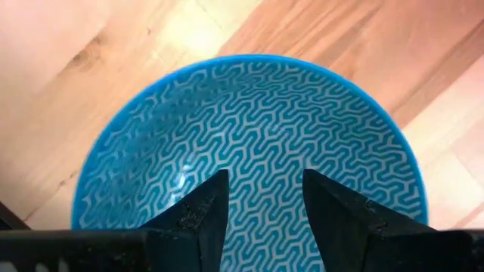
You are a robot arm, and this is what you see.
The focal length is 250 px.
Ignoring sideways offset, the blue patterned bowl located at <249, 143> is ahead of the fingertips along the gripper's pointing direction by 3.5 cm.
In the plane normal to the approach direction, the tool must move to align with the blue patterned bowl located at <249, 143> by 0.7 cm to the left and 0.4 cm up.
